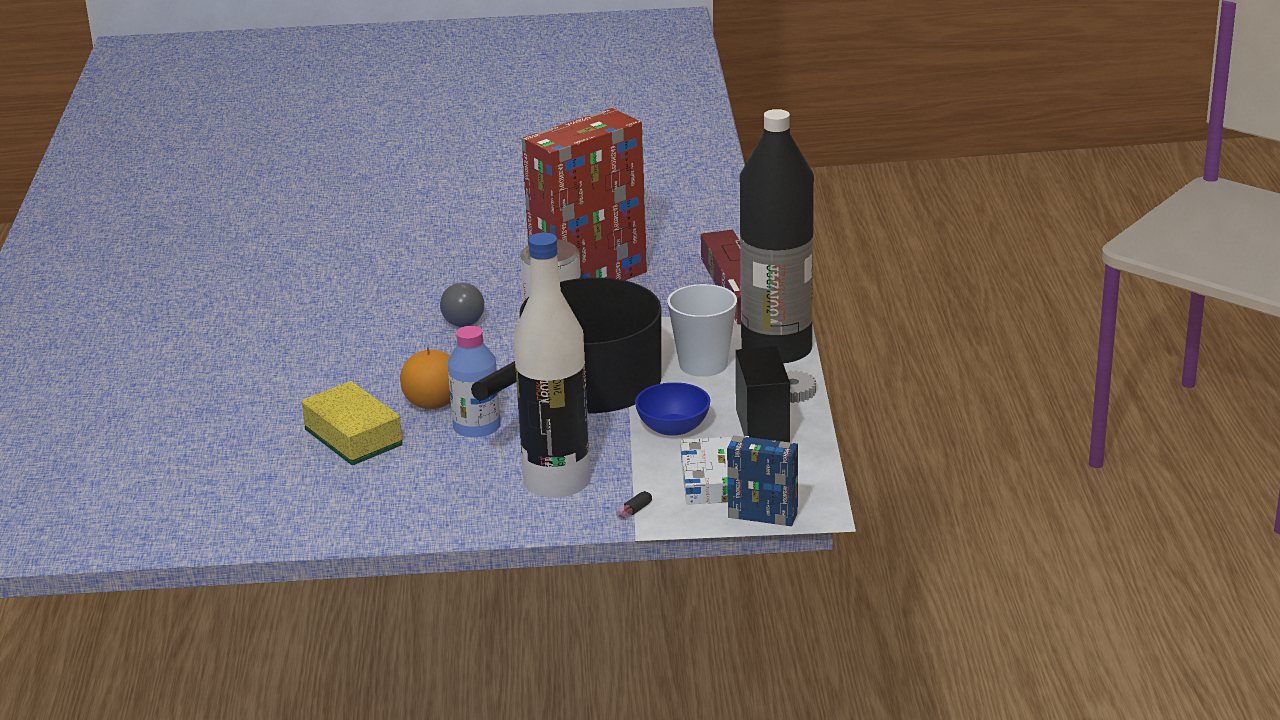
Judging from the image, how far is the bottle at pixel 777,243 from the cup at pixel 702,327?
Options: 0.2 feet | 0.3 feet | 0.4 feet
0.4 feet
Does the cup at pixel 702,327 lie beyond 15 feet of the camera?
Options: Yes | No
No
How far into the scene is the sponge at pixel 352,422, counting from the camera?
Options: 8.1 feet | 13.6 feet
8.1 feet
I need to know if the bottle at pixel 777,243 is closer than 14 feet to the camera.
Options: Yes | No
Yes
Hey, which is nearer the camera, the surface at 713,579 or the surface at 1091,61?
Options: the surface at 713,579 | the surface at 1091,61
the surface at 713,579
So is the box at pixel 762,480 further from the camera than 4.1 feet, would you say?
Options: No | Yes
Yes
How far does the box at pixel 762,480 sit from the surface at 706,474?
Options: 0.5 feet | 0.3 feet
0.3 feet
